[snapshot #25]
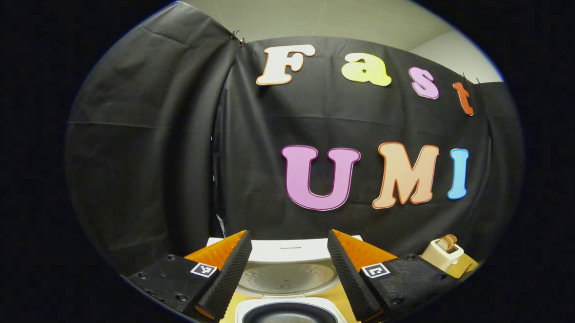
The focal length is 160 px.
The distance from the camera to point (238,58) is 66.1 cm.
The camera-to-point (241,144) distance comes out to 61.2 cm.
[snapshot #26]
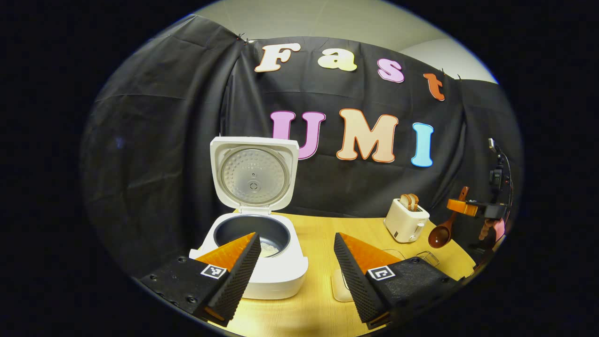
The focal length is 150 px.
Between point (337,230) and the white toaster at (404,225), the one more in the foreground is the white toaster at (404,225).
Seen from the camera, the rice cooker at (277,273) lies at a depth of 19.0 cm.
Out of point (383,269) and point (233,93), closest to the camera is point (383,269).
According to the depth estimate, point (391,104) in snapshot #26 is 63.6 cm from the camera.
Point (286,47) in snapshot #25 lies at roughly 63.4 cm from the camera.
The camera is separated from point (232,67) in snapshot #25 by 64.8 cm.
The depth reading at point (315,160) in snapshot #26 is 76.6 cm.
